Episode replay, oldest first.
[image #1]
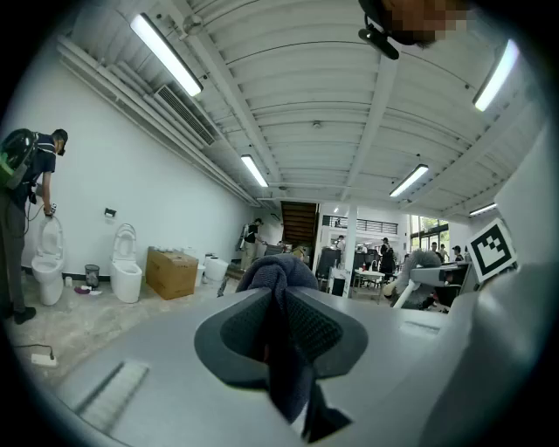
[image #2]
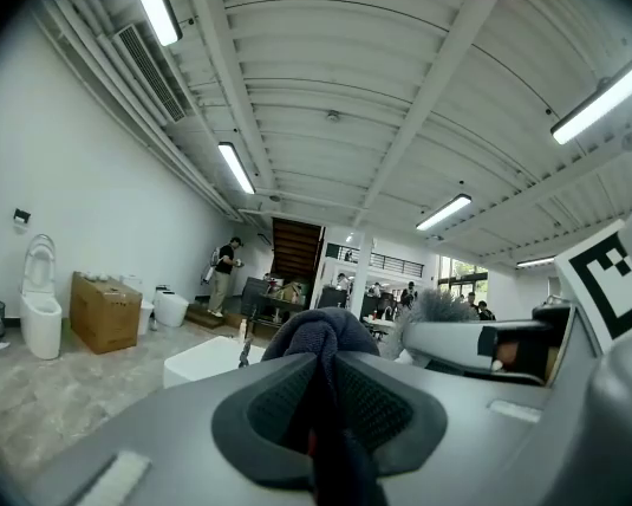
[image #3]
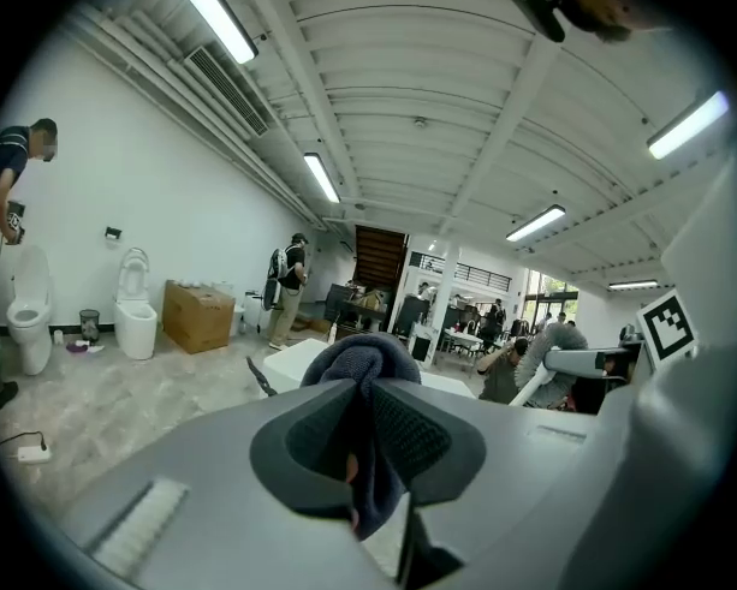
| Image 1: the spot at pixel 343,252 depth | 11.9 ft |
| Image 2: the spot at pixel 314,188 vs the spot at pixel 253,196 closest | the spot at pixel 314,188 |
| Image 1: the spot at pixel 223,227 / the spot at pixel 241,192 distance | 3.8 ft |
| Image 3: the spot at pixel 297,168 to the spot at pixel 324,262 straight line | 9.2 ft |
